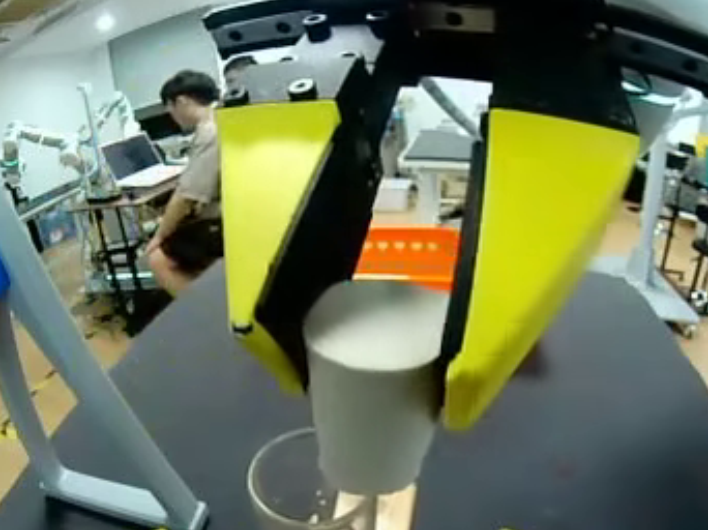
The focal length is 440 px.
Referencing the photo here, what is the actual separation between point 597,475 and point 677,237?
419.1 cm

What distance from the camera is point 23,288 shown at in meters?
0.181

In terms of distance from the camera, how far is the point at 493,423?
1.129 feet

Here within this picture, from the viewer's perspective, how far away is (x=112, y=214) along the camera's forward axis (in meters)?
2.235

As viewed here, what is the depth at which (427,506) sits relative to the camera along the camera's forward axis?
270mm

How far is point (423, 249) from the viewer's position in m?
0.543

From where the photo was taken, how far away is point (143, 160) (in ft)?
6.913

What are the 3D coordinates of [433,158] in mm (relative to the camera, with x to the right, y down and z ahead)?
(309, -429, 1682)

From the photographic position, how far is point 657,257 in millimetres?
2828

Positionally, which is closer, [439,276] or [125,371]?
[125,371]

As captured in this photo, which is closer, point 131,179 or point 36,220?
point 131,179

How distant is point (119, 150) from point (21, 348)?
1353mm

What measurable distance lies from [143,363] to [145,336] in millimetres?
68

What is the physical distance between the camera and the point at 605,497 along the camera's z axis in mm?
259

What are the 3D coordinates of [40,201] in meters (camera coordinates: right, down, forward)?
(-2.162, -0.596, 2.528)

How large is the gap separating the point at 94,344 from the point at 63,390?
0.397m

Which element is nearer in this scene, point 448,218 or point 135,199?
point 135,199

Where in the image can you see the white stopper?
[371,388]
